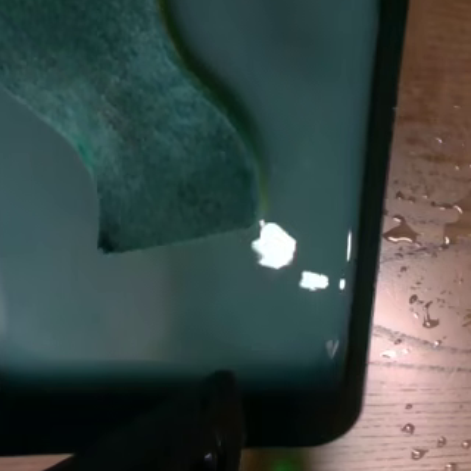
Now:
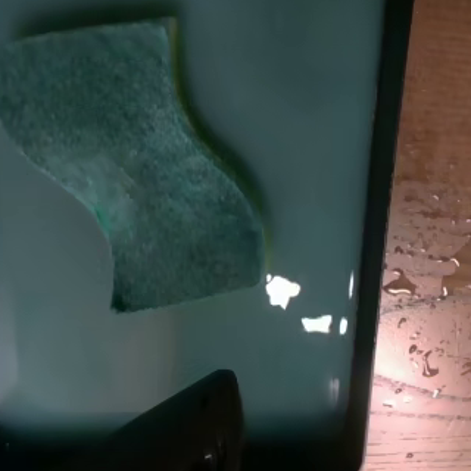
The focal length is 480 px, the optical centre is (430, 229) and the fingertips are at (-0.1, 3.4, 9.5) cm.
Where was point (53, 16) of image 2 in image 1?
out of view
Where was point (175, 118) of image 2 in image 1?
[160, 43]
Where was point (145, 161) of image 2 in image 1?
[128, 90]
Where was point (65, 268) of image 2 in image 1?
[48, 207]
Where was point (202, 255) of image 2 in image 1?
[193, 193]
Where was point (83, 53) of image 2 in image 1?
out of view
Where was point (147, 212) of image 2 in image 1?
[133, 146]
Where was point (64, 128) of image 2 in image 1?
[37, 50]
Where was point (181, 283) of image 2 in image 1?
[171, 222]
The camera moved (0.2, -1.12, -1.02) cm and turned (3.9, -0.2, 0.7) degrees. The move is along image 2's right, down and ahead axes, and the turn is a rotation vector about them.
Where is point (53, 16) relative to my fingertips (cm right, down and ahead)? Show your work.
Match in image 1: out of view, so can't triangulate
Estimated depth ~ 19.0 cm
Right of the camera ~ -15.1 cm
Down from the camera ~ -8.5 cm
From the fingertips = (right, down, depth) - fingertips = (-15.1, -8.5, 19.0) - (-0.1, 3.4, 9.5) = (-15.0, -11.9, 9.5) cm
Between the fingers? no
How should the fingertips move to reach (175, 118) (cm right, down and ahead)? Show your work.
Match in image 1: (160, 43)
Lens distortion: small
Without the rotation = (160, 43) rotated by (-3.9, 0.2, -0.7) degrees = (166, 83)
Shift in y = 83 - 118 = -35 px
Pixels from centre = 83 - 229 = -146 px
Depth = (focal length * move down - pixels from centre * move ahead) / shift = (480 * (-1.12) - (-146) * (-1.02)) / (-35) = (-537.6 - 148.92) / (-35) = -686.52 / (-35) = 19.6 cm
Right of the camera = (x - centre x) * depth / focal length = (175 - 430) * 19.6 / 480 = -10.4 cm
Down from the camera = (y - centre y) * depth / focal length = (118 - 229) * 19.6 / 480 = -4.5 cm
From the fingertips = (right, down, depth) - fingertips = (-10.4, -4.5, 19.6) - (-0.1, 3.4, 9.5) = (-10.3, -7.9, 10.1) cm
Between the fingers? no
